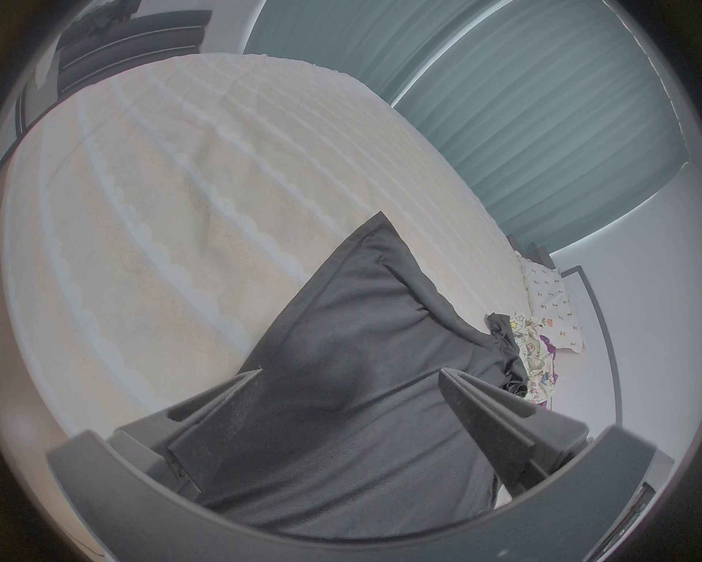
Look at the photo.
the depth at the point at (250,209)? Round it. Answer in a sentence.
From the lens, the point at (250,209) is about 0.16 metres away.
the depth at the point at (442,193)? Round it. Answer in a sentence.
From the lens, the point at (442,193) is about 0.53 metres away.
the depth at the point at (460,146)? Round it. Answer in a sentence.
From the lens, the point at (460,146) is about 1.06 metres away.
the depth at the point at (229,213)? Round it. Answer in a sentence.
From the lens, the point at (229,213) is about 0.15 metres away.
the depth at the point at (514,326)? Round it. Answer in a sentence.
From the lens, the point at (514,326) is about 0.43 metres away.
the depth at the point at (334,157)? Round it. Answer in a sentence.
From the lens, the point at (334,157) is about 0.28 metres away.
